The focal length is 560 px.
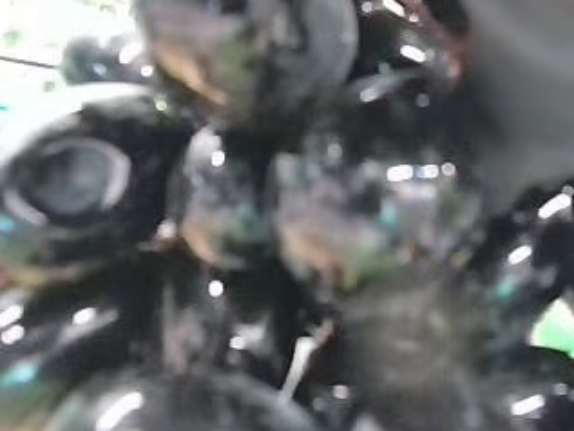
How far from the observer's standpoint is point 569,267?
89 millimetres

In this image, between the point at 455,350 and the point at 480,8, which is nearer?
the point at 480,8

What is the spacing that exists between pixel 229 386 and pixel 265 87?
39 millimetres

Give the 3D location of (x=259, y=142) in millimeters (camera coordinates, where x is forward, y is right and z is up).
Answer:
(83, -4, 11)

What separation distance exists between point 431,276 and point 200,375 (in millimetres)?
34

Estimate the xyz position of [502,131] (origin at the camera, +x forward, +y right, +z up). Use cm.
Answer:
(7.3, 2.9, 1.1)

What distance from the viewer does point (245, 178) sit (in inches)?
3.26

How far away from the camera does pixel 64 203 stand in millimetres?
87

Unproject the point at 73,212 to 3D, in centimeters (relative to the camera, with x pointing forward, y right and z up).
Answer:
(8.8, -3.0, 0.1)

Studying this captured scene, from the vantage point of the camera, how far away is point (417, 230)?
7.2cm

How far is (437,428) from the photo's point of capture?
0.064 m

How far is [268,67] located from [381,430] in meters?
0.046

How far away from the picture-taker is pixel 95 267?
9.3 centimetres

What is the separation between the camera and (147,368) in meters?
0.088

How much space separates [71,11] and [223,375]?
707 mm

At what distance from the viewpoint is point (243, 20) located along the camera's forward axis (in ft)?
0.222

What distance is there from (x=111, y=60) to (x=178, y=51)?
0.044 m

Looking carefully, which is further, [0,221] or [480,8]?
[0,221]

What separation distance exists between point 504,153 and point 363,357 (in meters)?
0.037

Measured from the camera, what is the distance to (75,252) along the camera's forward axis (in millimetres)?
89

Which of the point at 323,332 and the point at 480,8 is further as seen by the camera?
the point at 323,332
